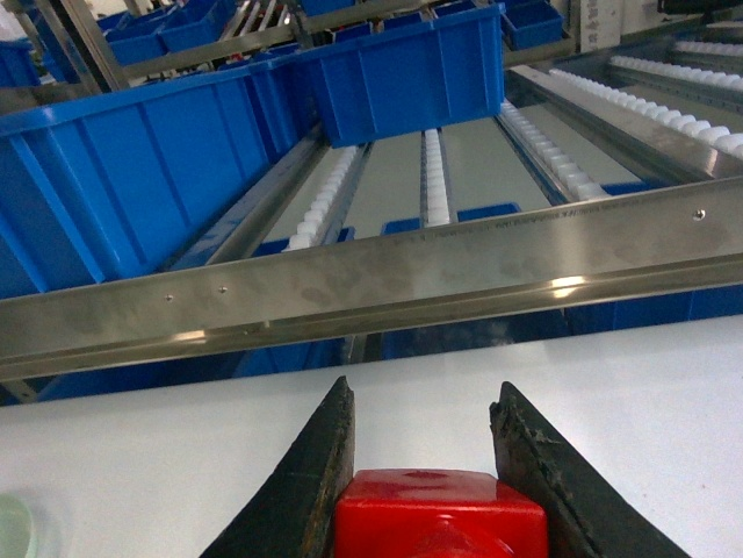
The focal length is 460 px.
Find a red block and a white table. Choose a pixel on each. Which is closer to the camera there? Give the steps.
Red block: at (442, 510), depth: about 7.0 cm
White table: at (579, 385), depth: about 45.1 cm
Comparison: 7.0 < 45.1
Closer to the camera: red block
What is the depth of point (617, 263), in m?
0.397
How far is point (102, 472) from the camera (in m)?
0.491
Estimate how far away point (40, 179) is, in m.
0.388
